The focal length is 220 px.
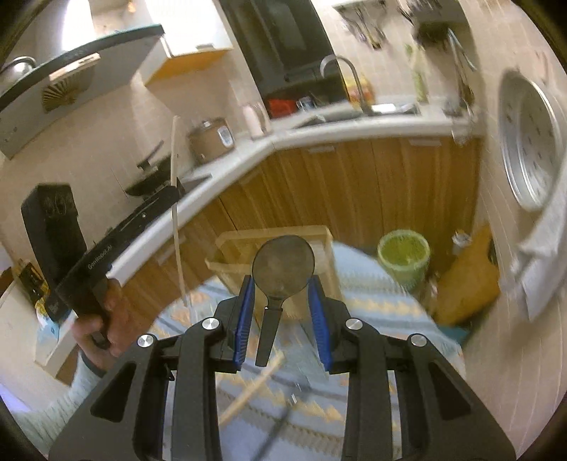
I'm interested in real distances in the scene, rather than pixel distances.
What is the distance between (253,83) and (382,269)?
1696 mm

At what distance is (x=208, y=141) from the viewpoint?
1163mm

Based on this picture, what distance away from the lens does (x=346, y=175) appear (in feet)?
3.369

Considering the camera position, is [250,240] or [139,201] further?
[139,201]

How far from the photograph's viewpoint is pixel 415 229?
1.018 meters

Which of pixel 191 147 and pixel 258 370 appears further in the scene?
pixel 191 147

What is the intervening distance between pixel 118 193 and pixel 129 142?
30.1cm

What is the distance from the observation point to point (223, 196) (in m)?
0.894

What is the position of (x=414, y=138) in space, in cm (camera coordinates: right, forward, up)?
(54.6, 73.0, 38.5)

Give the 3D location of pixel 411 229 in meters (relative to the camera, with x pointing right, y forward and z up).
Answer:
(0.689, 1.028, 0.006)

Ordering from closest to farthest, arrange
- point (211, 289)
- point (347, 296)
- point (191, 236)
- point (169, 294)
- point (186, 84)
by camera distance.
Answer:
point (347, 296)
point (211, 289)
point (169, 294)
point (191, 236)
point (186, 84)

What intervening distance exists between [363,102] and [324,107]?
388 millimetres

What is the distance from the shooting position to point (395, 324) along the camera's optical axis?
11.38 inches

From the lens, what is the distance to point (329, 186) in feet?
3.700

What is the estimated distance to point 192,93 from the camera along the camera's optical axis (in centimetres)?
124.0

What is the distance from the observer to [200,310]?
44.4 centimetres

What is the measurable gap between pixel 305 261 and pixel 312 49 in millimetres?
1648

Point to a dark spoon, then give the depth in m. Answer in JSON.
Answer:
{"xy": [282, 264], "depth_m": 0.121}
